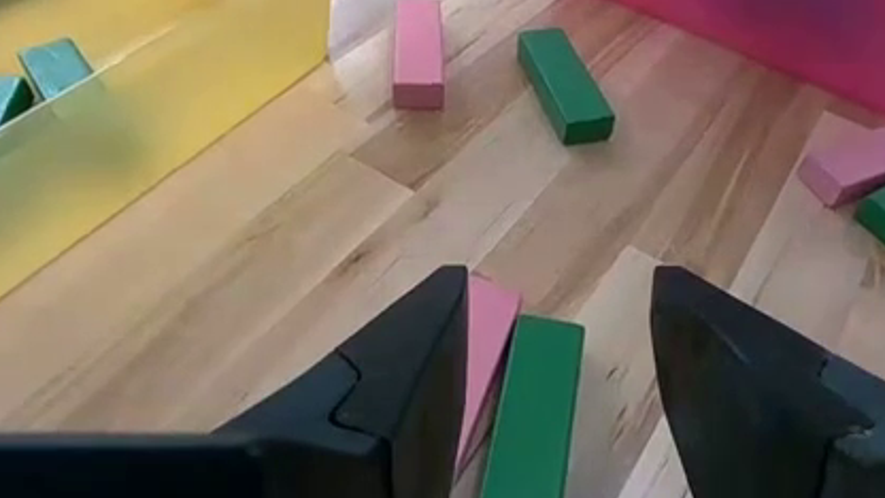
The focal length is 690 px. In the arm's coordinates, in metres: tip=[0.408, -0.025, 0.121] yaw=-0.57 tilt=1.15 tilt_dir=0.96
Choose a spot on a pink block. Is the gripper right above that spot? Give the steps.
Pink block: at (847, 171)
Spot straight below the gripper: below the picture
Error right in the picture ≈ 0.155 m
Error up in the picture ≈ 0.161 m
Picture right, in the arm's axes = (cos(yaw), sin(yaw)) = (cos(-0.57), sin(-0.57)) = (0.842, -0.540)
Picture up, in the arm's axes = (-sin(yaw), cos(yaw)) = (0.540, 0.842)
Move = error right × picture right + error up × picture up = 0.155 × (0.842, -0.540) + 0.161 × (0.540, 0.842) = (0.217, 0.052) m
Goal = tip + move = (0.408, -0.025) + (0.217, 0.052) = (0.625, 0.027) m
Distance to move = √(0.217² + 0.052²) = 0.223 m
Lined up (within 0.02 m)? 0.223 ≥ 0.02, so no
